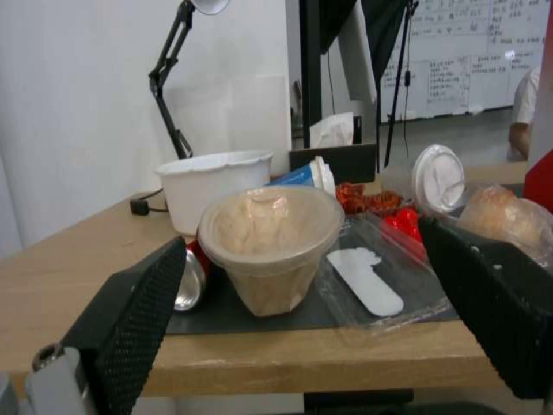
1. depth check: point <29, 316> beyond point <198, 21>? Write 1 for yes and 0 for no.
0
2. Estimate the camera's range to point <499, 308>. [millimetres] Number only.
76
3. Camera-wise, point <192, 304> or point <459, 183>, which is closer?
point <192, 304>
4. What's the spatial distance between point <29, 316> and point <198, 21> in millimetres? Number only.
684
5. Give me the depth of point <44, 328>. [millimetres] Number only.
277
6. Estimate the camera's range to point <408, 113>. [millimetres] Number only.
2508
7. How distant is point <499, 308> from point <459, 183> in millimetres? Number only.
389
